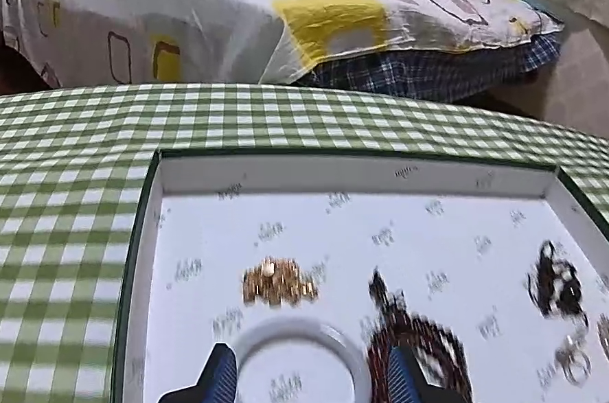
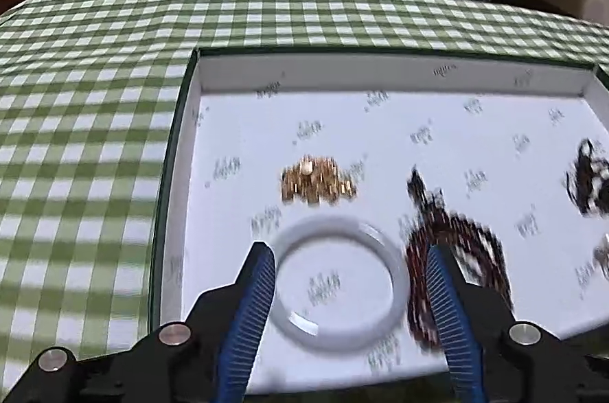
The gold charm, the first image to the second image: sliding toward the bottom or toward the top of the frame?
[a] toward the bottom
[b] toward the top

b

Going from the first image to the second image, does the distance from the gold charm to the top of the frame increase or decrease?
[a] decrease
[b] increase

a

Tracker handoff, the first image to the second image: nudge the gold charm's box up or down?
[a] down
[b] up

b

